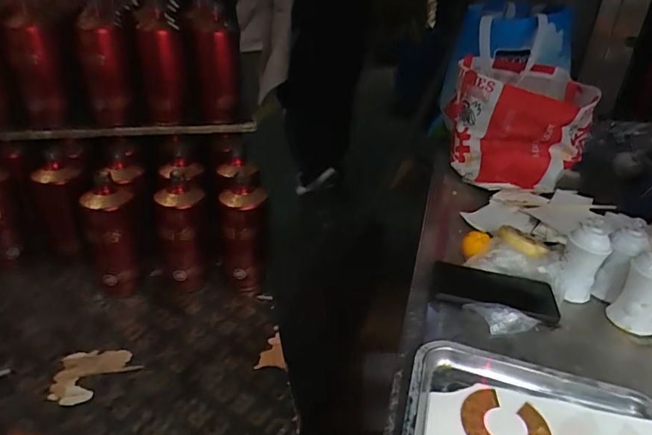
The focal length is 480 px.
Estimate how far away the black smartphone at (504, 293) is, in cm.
63.7
